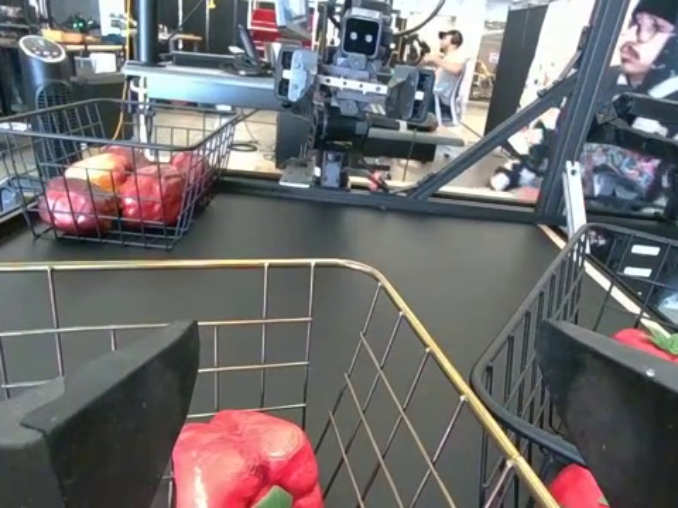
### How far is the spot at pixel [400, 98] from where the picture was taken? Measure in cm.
Roughly 53.2 centimetres.

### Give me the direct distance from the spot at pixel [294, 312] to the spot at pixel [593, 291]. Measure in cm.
~37.9 centimetres

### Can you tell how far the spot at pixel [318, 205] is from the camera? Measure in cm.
Roughly 74.7 centimetres from the viewpoint.

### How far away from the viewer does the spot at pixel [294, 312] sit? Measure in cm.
It's roughly 40.9 centimetres from the lens.

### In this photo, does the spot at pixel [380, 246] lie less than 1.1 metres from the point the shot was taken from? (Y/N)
Y

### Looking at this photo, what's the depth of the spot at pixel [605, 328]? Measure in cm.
Estimated at 47.9 centimetres.

